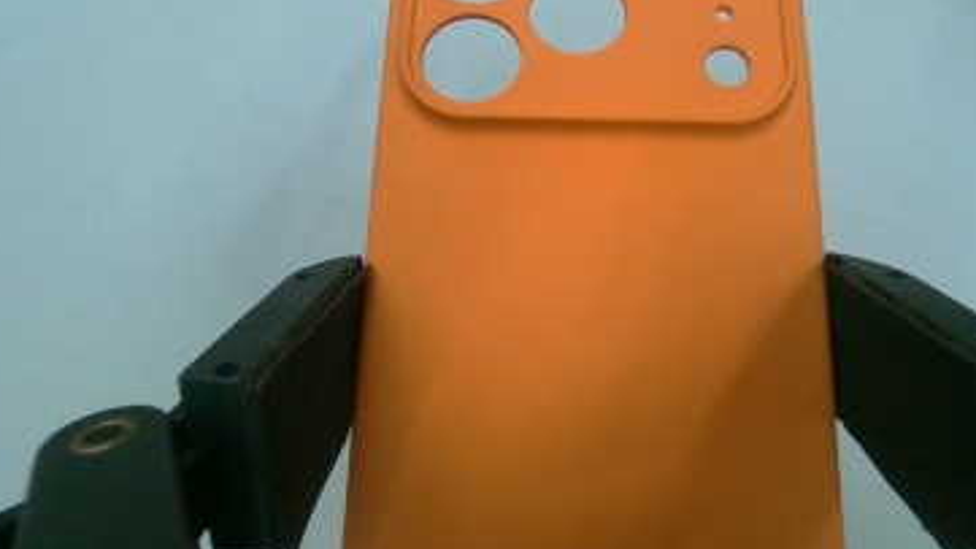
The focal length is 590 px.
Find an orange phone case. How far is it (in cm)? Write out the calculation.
Pixel: (596, 439)
Opposite edges: (369, 254), (820, 254)
Span in the image = 820 − 369 = 451 px
True span ≈ 6.7 cm
Distance from the camera = focal length × true span / span in the image = 590 × 6.7 / 451 = 8.8 cm
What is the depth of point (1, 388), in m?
0.176
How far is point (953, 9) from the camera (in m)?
0.214
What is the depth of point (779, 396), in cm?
8.3
